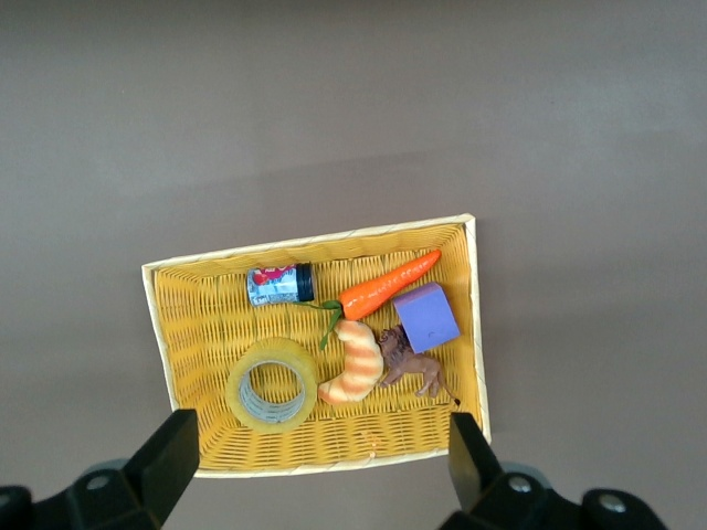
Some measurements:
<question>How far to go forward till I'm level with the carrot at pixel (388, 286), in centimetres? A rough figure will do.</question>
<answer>36cm</answer>
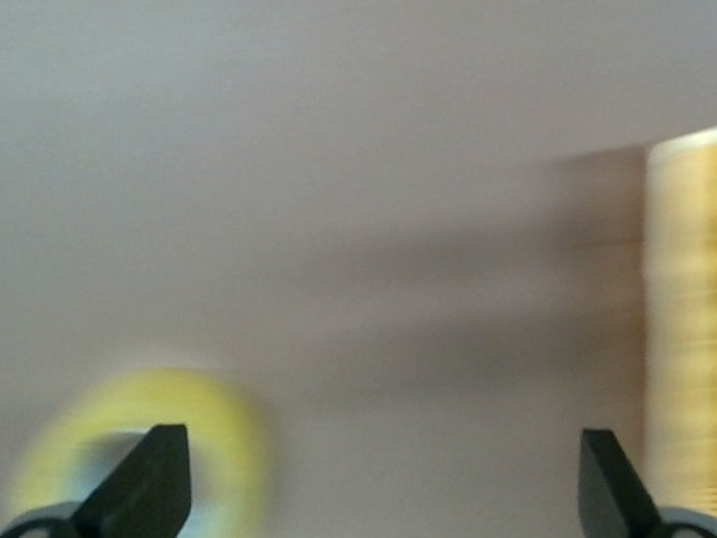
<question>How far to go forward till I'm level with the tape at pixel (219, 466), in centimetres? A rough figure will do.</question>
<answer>22cm</answer>
